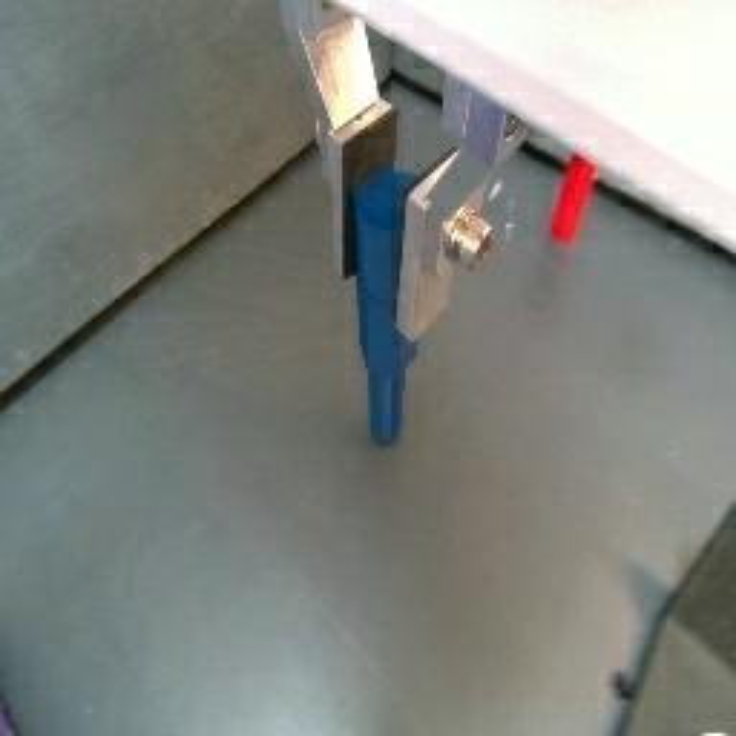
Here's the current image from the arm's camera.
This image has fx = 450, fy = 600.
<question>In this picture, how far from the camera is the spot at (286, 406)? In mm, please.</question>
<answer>Depth: 223 mm.</answer>
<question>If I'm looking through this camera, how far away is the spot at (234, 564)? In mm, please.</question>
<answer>Depth: 187 mm.</answer>
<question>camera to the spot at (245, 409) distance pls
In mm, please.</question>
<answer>222 mm or so.</answer>
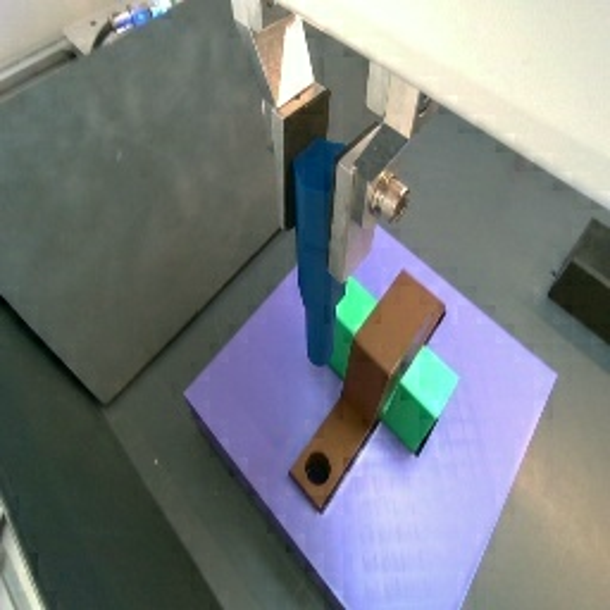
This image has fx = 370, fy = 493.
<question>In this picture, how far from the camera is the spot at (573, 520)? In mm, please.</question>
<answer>Depth: 323 mm.</answer>
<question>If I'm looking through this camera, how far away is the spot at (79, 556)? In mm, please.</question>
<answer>Depth: 203 mm.</answer>
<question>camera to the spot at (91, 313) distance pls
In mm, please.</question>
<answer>343 mm or so.</answer>
